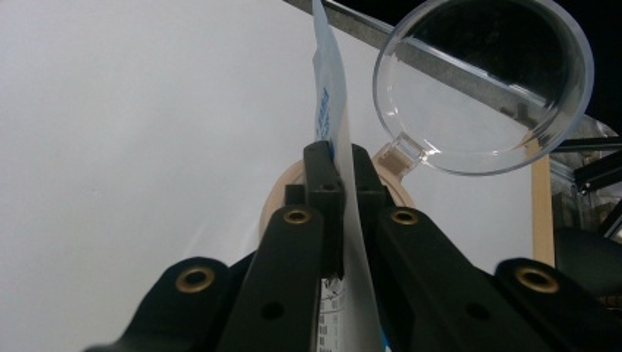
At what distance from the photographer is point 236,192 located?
0.786 feet

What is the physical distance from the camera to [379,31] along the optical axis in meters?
0.379

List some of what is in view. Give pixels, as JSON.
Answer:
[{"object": "clear round lid", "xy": [484, 81]}]

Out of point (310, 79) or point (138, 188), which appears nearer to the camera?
point (138, 188)

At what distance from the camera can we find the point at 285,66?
0.308 m

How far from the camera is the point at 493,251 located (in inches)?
11.17

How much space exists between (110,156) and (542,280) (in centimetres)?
25.2

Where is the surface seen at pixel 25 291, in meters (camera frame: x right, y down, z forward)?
(-0.162, 0.066, 0.180)

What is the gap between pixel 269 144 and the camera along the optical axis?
0.266m

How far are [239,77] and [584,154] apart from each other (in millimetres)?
1719

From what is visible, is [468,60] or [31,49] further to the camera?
[31,49]

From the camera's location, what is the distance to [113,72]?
0.255m

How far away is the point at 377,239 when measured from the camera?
0.077 meters

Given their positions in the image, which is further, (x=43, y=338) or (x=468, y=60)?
(x=43, y=338)

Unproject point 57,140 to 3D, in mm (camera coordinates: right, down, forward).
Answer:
(-176, -25, 221)

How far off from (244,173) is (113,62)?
0.472 ft

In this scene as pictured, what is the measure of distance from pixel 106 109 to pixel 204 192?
10.1cm

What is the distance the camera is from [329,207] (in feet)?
0.291
